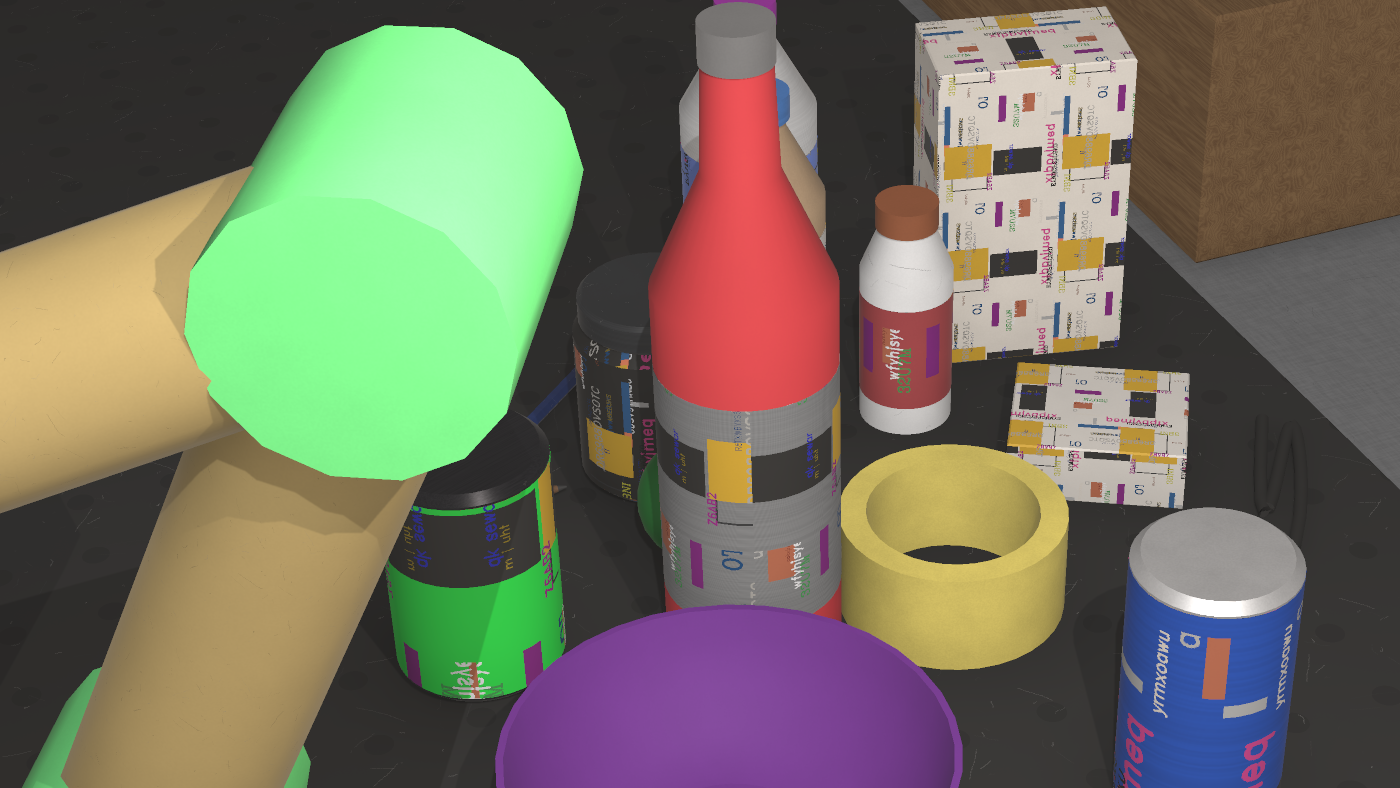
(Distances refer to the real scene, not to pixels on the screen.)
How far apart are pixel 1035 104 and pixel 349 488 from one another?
0.63 metres

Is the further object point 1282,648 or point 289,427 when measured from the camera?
point 1282,648

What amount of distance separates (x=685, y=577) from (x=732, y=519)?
0.04 meters

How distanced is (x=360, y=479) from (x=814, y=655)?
421 millimetres

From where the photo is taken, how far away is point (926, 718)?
1.02 metres

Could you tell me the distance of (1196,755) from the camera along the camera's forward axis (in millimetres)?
992

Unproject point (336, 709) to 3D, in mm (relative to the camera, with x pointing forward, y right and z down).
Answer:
(1107, -155, 135)

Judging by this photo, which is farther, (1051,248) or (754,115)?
(1051,248)

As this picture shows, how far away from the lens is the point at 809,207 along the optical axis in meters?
1.20

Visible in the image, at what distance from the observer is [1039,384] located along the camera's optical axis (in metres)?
1.24

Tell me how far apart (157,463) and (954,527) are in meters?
0.39

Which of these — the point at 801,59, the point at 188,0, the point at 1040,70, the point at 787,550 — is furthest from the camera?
the point at 188,0

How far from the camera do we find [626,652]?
1061 millimetres

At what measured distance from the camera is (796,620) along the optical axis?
1063mm

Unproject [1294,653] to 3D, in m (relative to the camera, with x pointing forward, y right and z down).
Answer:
(0.985, 0.226, 0.099)

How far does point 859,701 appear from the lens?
3.451 ft

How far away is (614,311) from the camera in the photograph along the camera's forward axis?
3.858 ft
